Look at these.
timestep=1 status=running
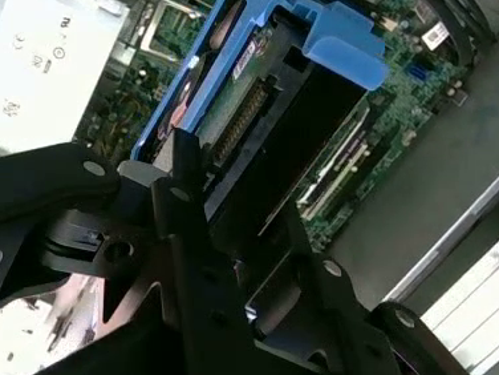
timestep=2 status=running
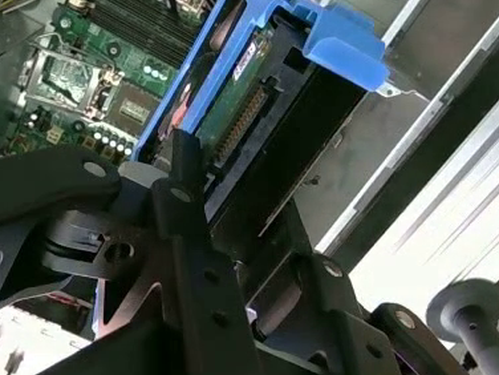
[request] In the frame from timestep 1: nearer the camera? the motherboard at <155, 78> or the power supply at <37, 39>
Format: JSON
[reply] {"answer": "power supply"}
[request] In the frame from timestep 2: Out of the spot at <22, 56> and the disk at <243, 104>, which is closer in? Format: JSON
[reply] {"answer": "disk at <243, 104>"}
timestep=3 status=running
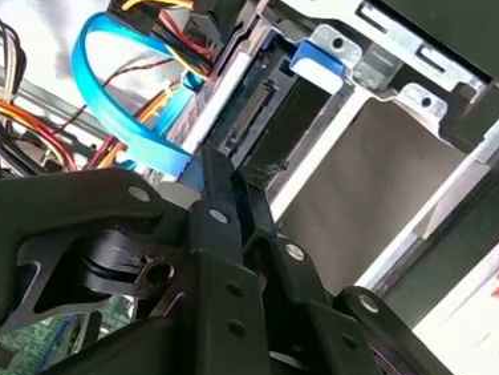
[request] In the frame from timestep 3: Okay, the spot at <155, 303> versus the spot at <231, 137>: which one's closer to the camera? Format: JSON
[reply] {"answer": "spot at <155, 303>"}
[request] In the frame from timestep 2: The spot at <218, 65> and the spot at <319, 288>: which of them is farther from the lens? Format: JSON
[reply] {"answer": "spot at <218, 65>"}
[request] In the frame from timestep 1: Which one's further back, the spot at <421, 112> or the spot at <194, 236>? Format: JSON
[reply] {"answer": "spot at <421, 112>"}
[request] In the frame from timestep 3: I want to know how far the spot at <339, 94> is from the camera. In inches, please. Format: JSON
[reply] {"answer_in": 7.1}
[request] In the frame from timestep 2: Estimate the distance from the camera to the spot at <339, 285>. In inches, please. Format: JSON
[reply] {"answer_in": 4.8}
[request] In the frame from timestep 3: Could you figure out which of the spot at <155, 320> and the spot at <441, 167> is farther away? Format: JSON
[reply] {"answer": "spot at <441, 167>"}
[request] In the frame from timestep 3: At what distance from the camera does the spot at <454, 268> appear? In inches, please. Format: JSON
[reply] {"answer_in": 7.4}
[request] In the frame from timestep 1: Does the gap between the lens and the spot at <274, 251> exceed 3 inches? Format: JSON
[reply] {"answer": true}
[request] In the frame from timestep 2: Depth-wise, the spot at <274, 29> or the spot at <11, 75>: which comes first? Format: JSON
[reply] {"answer": "spot at <274, 29>"}
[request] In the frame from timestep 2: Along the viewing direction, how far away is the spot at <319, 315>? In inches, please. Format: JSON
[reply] {"answer_in": 4.3}
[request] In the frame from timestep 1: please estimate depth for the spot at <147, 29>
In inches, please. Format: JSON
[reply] {"answer_in": 15.7}
